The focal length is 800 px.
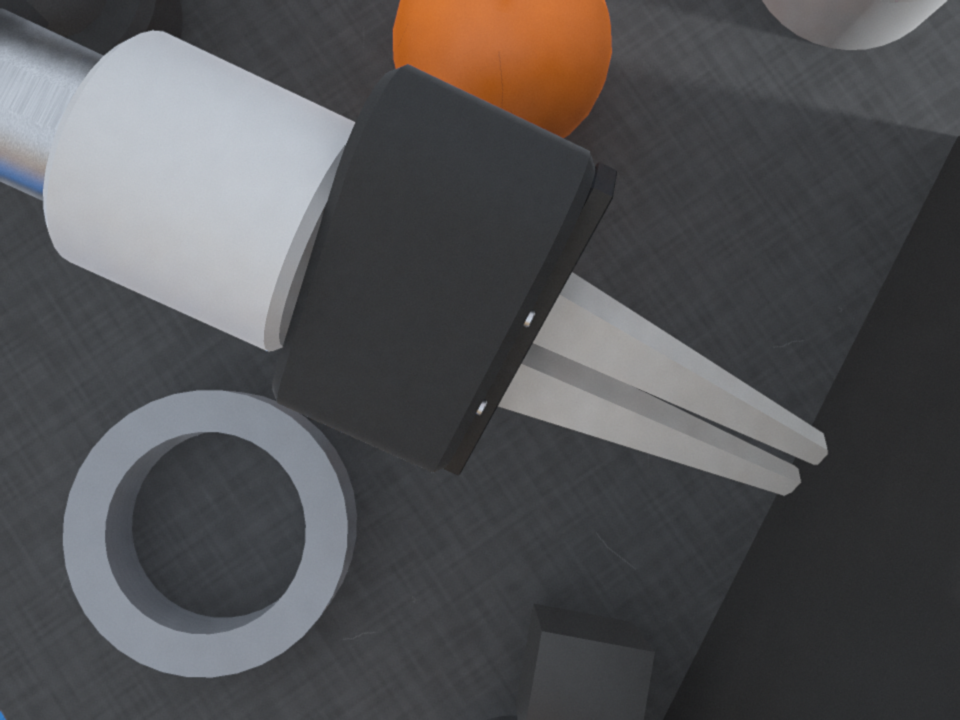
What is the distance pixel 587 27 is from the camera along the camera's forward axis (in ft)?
0.892

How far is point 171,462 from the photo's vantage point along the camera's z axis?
1.071 feet

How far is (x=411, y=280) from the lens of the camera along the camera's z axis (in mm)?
204

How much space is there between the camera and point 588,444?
1.077 ft

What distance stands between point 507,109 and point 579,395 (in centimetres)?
10.7

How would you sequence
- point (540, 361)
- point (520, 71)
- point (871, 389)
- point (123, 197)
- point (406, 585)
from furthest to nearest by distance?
point (406, 585) → point (871, 389) → point (520, 71) → point (540, 361) → point (123, 197)

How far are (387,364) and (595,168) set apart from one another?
0.253 ft

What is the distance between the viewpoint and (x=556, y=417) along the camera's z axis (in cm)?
24.0

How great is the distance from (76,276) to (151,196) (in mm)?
162

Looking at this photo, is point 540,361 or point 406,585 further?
point 406,585

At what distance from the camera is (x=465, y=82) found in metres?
0.270

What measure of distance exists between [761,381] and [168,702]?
275mm

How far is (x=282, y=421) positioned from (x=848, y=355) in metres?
0.231

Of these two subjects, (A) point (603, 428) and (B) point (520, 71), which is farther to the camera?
(B) point (520, 71)

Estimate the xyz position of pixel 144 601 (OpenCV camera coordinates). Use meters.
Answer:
(-0.130, 0.093, 0.308)

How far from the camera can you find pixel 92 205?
0.198 meters

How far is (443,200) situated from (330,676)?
0.218 meters

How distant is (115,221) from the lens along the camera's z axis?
7.82 inches

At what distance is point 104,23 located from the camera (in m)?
0.302

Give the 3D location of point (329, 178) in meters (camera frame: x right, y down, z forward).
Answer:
(-0.038, -0.046, 0.200)

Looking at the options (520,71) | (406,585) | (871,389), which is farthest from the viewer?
(406,585)

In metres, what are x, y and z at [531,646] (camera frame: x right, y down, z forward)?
(0.020, 0.110, 0.305)

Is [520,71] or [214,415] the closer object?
[520,71]
